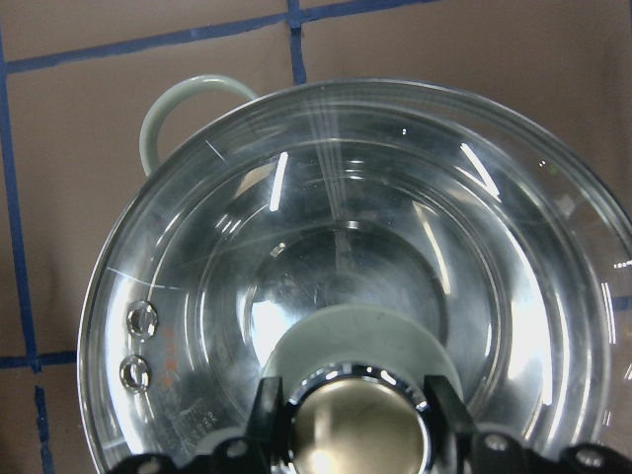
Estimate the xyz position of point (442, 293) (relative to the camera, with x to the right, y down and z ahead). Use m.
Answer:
(0.071, 0.032, 0.261)

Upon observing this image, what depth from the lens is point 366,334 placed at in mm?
158

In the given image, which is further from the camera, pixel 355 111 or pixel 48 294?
pixel 48 294

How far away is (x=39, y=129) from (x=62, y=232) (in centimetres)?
8.5

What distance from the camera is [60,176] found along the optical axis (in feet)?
1.210

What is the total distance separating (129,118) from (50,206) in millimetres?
97

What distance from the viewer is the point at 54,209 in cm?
37.0

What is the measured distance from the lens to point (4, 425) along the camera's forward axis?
14.85 inches

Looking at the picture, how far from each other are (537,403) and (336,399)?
0.137 m

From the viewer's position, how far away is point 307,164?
0.227 metres

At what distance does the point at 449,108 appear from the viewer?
194mm

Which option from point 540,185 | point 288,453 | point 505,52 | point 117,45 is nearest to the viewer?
point 288,453

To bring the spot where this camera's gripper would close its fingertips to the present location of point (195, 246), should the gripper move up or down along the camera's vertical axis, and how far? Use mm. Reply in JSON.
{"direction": "up", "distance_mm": 53}

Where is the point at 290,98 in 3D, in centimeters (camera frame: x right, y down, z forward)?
(-1.2, -6.1, 20.0)

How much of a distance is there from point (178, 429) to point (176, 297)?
63mm

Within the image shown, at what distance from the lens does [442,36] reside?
1.100 ft

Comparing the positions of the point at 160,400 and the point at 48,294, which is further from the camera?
the point at 48,294

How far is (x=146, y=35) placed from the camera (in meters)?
0.359

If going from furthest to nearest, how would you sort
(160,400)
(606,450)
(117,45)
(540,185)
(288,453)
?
(117,45) → (160,400) → (540,185) → (288,453) → (606,450)

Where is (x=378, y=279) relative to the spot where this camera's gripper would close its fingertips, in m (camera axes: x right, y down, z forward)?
(0.024, -0.032, 0.111)

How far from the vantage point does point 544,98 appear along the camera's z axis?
32.8cm

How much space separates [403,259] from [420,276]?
1.4cm

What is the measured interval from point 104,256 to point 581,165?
0.206 metres

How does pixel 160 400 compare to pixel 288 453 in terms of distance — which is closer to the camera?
pixel 288 453

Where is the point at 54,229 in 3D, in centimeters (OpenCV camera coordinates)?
(-21.2, -0.6, 37.0)

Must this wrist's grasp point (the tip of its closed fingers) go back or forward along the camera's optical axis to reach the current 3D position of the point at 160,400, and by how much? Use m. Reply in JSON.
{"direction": "forward", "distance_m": 0.058}

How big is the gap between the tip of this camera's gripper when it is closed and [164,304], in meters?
0.110
